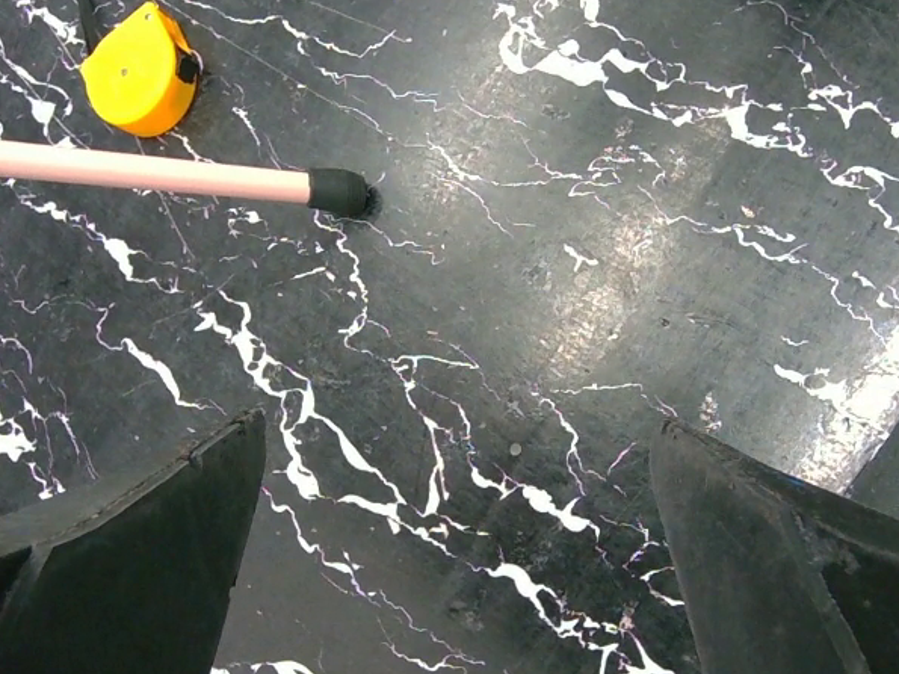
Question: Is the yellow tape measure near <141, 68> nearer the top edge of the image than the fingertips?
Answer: yes

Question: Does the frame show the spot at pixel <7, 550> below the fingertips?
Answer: yes

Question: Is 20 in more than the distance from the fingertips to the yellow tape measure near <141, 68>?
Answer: yes

